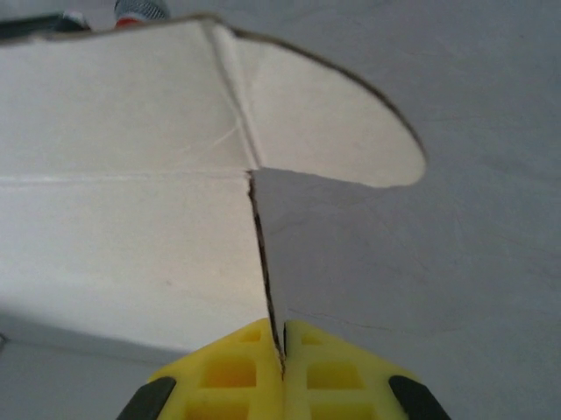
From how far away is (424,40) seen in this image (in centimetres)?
27.2

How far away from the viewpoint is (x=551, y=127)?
0.216 meters

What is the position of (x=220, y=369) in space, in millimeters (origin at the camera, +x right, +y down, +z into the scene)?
(-12, 33, 71)

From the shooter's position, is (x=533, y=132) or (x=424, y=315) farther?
(x=533, y=132)

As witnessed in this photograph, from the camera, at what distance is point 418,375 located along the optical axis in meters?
0.169

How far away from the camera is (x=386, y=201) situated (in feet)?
0.706

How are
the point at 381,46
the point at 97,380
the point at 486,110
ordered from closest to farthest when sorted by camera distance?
the point at 97,380
the point at 486,110
the point at 381,46

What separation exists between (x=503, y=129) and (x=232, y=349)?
231 mm

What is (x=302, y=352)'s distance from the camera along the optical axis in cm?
7.3

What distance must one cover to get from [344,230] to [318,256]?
23mm

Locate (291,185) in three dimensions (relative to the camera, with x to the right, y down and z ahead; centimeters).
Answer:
(1.0, -1.8, 23.5)

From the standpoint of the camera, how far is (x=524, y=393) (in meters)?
0.157

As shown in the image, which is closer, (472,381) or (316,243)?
(472,381)

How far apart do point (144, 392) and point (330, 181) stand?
0.613 feet

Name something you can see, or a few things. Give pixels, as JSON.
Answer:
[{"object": "paper box", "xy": [131, 245]}]

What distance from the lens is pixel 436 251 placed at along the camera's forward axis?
0.639ft

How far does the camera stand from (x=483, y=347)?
0.554ft

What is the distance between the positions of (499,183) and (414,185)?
0.049m
